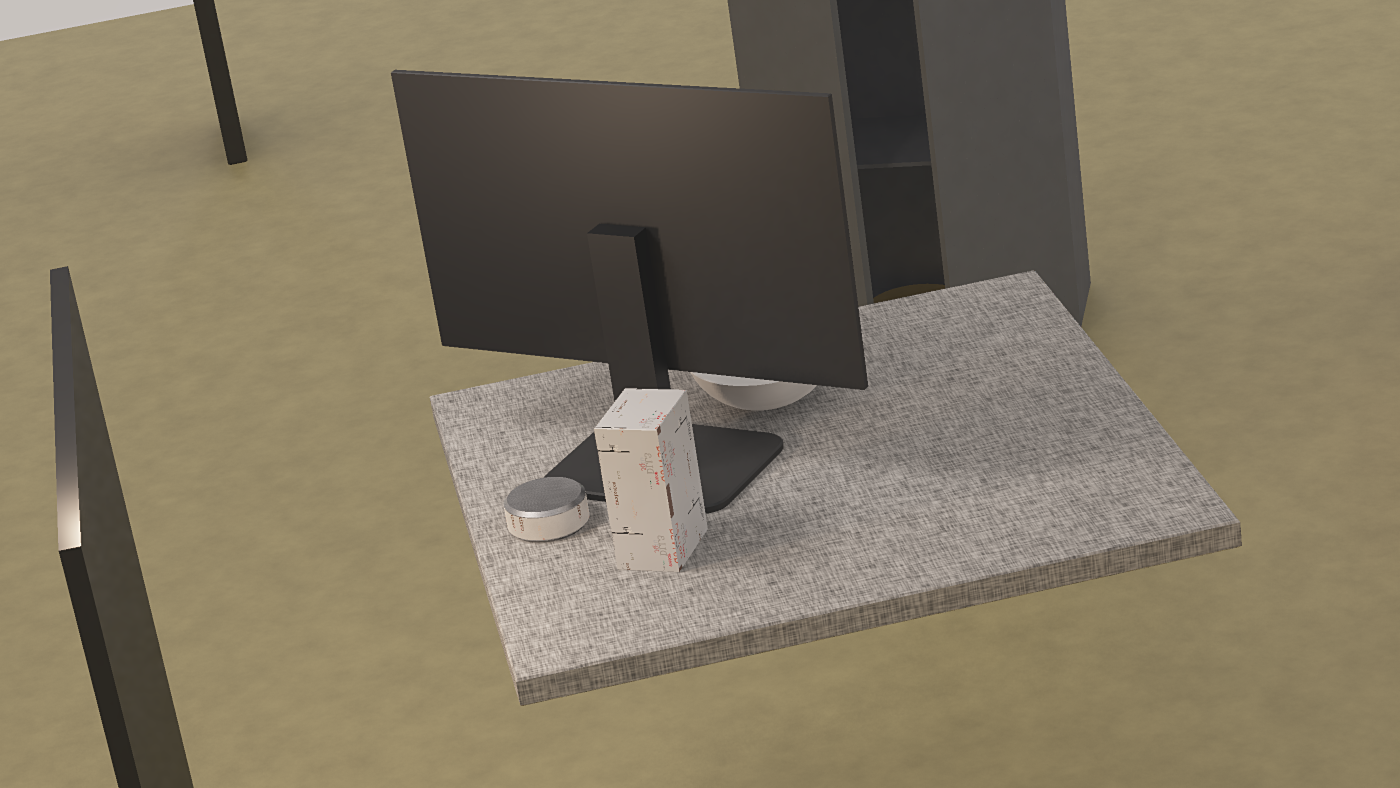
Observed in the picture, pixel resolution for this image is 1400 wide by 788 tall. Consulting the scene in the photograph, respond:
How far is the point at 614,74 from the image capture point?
22.002ft

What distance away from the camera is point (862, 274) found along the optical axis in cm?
505.2

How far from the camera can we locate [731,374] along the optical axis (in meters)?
3.199

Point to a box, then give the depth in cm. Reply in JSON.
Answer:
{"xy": [651, 479], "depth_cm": 305.0}

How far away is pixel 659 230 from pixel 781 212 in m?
0.146

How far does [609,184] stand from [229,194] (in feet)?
10.881

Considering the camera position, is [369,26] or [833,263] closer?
[833,263]

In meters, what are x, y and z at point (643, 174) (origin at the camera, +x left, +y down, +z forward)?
(0.057, -0.220, 3.140)

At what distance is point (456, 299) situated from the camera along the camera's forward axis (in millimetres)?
3331

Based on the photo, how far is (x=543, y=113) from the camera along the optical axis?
10.388 ft

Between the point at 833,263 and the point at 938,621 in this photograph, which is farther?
the point at 938,621

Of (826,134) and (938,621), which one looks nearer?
(826,134)

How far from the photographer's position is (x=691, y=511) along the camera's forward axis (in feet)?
10.225

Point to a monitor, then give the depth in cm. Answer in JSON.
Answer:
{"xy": [638, 238], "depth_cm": 315.5}

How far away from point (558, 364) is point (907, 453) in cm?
218.2

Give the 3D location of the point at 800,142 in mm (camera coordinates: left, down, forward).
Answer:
(-97, -243, 3033)

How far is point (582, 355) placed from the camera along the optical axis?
3282 mm

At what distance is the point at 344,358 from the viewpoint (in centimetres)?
553.4

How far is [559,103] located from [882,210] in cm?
230.3
